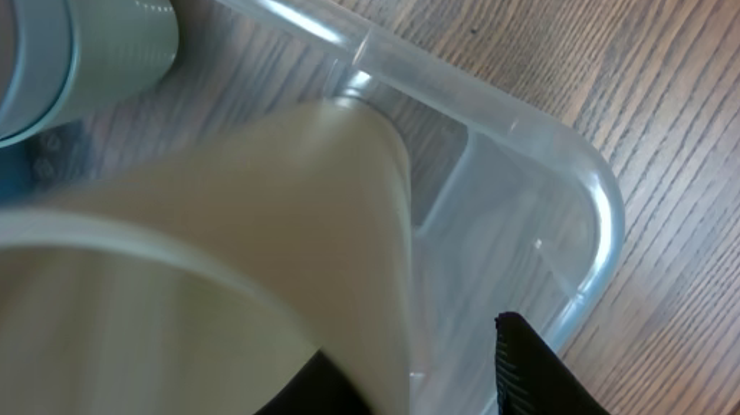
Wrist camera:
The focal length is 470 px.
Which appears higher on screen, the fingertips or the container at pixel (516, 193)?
the container at pixel (516, 193)
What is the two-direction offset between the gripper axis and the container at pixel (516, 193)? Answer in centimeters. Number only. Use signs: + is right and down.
(4.0, 4.9)
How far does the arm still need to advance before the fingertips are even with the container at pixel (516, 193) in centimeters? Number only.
14.2
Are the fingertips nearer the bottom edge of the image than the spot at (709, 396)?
no
